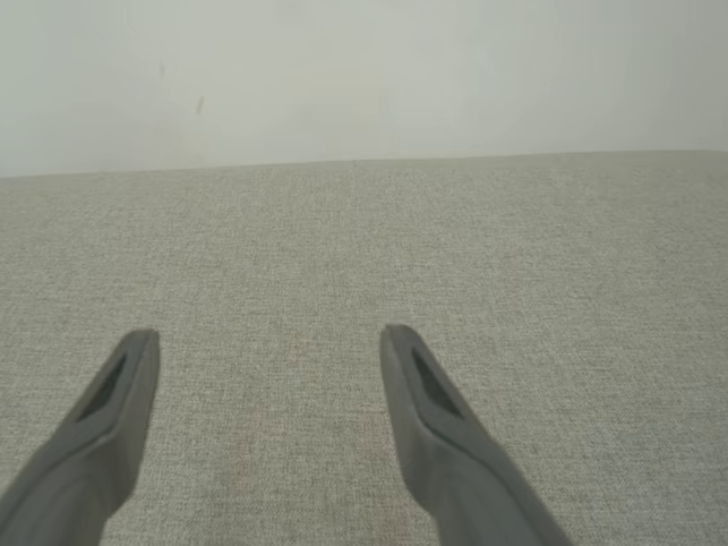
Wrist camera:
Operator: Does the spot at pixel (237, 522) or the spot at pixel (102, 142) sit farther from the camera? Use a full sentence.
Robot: When the spot at pixel (237, 522) and the spot at pixel (102, 142) are compared by camera distance, the farther is the spot at pixel (102, 142).
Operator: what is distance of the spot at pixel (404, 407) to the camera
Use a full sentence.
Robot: The spot at pixel (404, 407) has a depth from the camera of 9.3 cm.
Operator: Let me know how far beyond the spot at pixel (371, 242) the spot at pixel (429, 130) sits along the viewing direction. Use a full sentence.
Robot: Along the optical axis, the spot at pixel (429, 130) lies beyond the spot at pixel (371, 242) by 26.9 cm.
